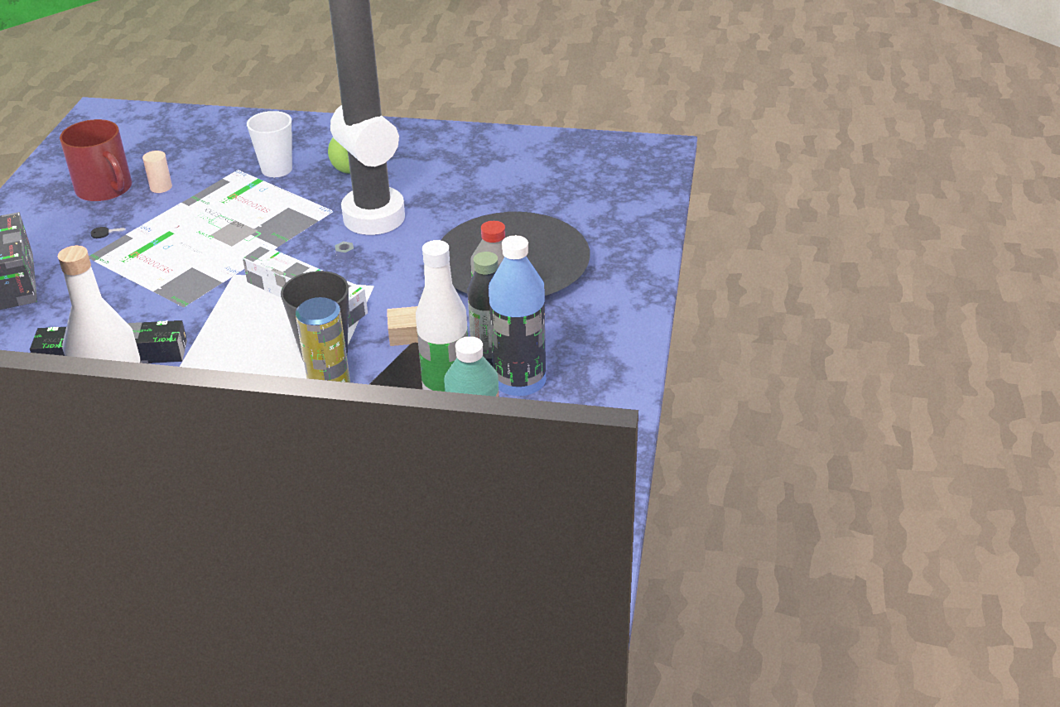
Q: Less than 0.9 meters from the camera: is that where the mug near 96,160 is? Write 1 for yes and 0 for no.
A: 0
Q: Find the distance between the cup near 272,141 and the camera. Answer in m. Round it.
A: Estimated at 2.0 meters.
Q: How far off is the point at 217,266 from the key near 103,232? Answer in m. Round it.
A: Estimated: 0.2 meters.
